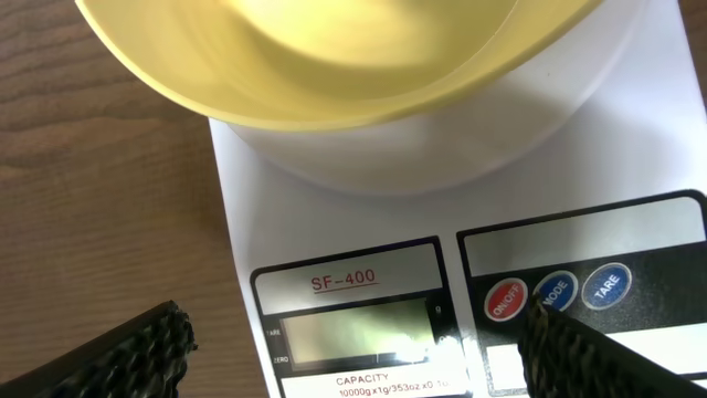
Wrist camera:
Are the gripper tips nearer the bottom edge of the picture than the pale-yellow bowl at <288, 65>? Yes.
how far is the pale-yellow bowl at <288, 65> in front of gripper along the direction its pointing 1.6 inches.
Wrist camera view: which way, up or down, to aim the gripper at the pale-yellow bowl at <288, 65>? Up.
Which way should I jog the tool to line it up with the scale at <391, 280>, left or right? Right.
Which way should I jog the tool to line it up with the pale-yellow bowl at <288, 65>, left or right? Left.
